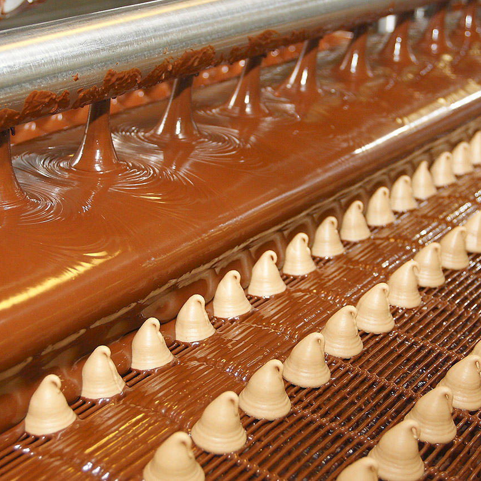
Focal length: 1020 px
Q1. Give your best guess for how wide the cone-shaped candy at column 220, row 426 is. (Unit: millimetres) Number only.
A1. 25

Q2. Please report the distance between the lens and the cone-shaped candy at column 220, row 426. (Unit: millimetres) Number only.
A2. 506

